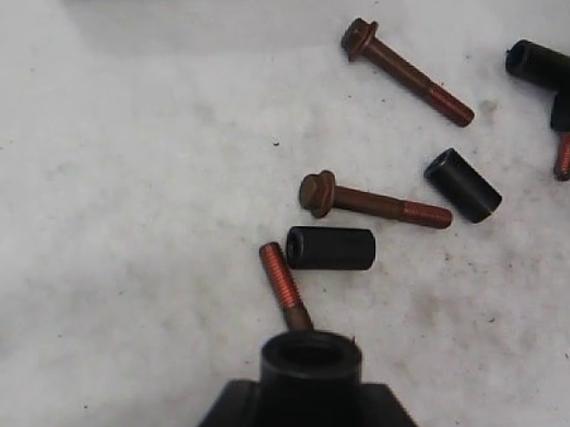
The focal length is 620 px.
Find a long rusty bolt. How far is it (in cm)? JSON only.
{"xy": [360, 41], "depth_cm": 28.5}
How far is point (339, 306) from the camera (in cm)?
26.2
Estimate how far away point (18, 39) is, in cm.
23.9
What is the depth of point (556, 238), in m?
0.32
